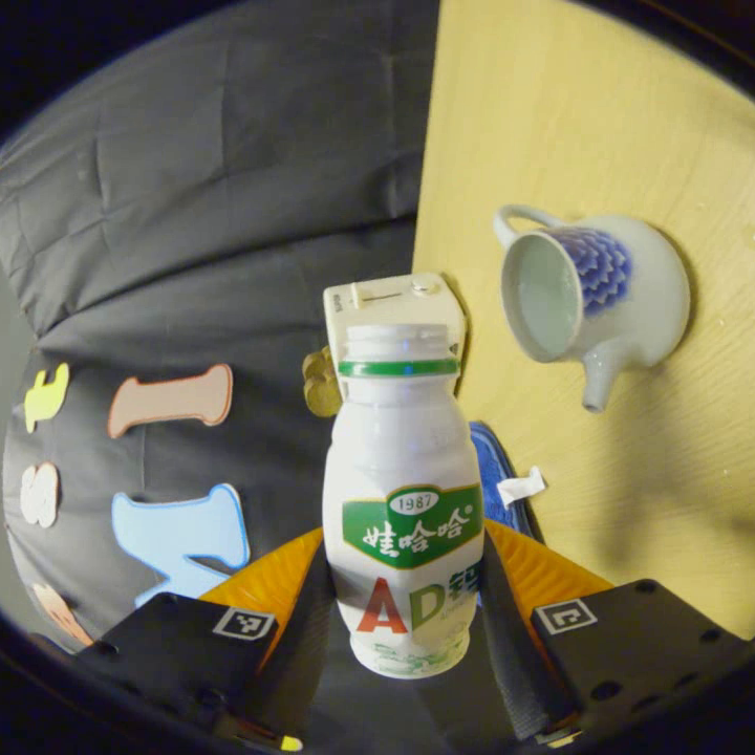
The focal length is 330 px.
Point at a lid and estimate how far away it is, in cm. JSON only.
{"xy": [389, 349], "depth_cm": 9.9}
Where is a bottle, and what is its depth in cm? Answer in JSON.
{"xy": [403, 512], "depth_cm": 9.2}
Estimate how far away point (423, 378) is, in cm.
10.1
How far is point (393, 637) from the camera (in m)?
0.097
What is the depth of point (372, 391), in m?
0.101
